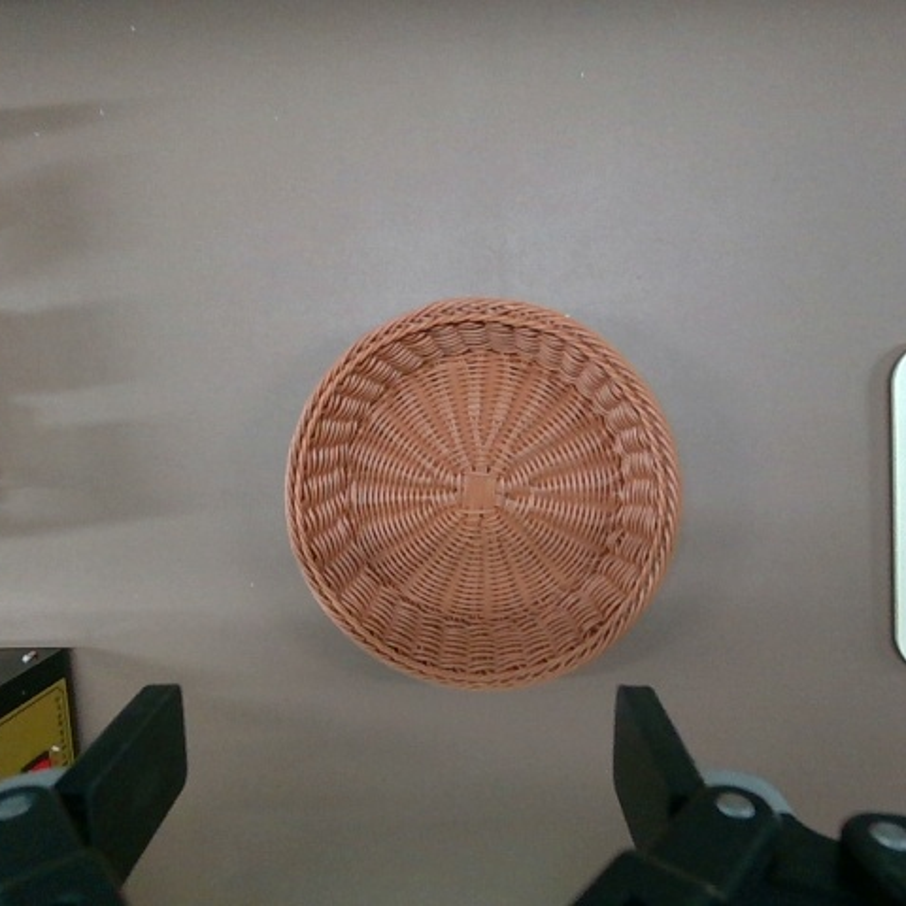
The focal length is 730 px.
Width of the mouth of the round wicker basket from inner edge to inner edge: 272 millimetres
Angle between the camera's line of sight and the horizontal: 83 deg
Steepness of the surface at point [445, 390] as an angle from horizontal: 4 deg
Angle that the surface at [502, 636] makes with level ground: 47 deg
